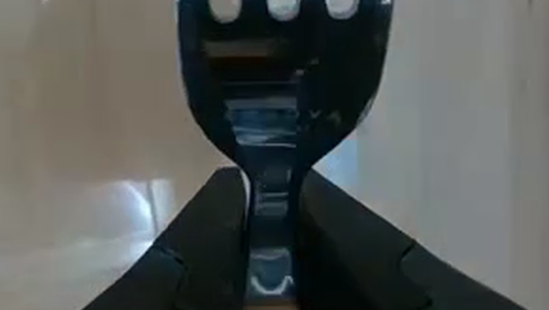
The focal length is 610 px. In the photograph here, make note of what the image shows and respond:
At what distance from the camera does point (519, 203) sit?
0.169 meters

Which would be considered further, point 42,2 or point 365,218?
point 42,2

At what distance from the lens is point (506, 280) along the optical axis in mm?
176

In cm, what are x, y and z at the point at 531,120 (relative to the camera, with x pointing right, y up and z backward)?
(6.4, 0.9, -16.2)

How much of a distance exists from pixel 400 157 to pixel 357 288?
8.9 cm

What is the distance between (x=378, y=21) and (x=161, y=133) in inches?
2.46

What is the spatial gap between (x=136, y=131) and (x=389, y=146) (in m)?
0.061

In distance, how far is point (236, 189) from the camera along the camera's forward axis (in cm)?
9.5

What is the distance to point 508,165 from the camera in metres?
0.164

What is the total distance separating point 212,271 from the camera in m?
0.069

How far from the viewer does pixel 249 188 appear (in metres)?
0.092

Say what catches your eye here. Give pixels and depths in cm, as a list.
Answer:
- silver-headed fork (278,87): 8.8 cm

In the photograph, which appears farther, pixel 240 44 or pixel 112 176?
pixel 112 176

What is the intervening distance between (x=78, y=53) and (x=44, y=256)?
4.7cm

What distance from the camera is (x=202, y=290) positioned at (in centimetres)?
6.5

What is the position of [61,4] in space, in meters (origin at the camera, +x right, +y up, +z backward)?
(-0.044, 0.031, -0.120)

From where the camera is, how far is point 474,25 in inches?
5.84

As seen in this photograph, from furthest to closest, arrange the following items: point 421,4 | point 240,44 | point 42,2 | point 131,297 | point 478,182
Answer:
point 478,182 → point 421,4 → point 42,2 → point 240,44 → point 131,297
